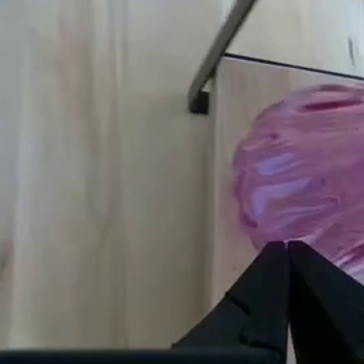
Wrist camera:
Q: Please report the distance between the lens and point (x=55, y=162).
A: 0.193 meters
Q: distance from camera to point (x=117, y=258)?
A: 0.191 meters
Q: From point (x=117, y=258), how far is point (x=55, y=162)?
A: 0.049 meters
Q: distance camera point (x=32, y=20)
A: 0.203 meters
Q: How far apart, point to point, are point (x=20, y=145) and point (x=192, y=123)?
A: 0.075 meters
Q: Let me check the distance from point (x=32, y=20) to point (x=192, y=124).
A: 0.083 meters
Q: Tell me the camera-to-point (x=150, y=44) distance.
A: 0.211 meters
